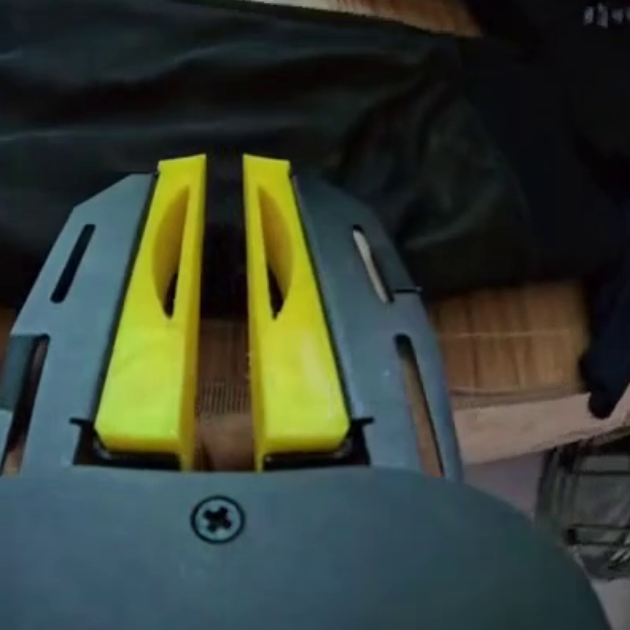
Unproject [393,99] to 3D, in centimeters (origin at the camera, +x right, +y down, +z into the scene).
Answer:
(7.8, -18.9, 37.2)

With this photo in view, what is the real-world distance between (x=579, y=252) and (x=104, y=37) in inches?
18.79

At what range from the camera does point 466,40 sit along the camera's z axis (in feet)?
1.403

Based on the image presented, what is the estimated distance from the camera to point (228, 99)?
0.326 meters

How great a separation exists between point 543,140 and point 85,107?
44.9 cm

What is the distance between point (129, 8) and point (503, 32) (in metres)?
0.468

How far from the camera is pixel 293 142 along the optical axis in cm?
32.3

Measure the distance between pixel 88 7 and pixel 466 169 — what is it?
377 millimetres

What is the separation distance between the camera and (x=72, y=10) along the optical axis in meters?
0.293

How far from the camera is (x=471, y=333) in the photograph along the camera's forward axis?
37.2 centimetres

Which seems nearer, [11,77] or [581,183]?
[11,77]

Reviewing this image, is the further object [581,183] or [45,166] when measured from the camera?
[581,183]

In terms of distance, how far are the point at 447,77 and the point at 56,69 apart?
0.370 meters

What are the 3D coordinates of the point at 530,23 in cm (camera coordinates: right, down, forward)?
(29.9, -34.4, 46.4)

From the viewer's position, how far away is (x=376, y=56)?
378 millimetres

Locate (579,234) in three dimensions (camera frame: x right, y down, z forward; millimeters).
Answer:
(260, -61, 399)

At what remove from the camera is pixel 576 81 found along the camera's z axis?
45.4cm

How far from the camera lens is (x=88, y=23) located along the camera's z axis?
295 millimetres

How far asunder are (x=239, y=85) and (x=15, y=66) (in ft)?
0.637

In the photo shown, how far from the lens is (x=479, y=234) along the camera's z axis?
1.156ft

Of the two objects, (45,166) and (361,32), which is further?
(361,32)
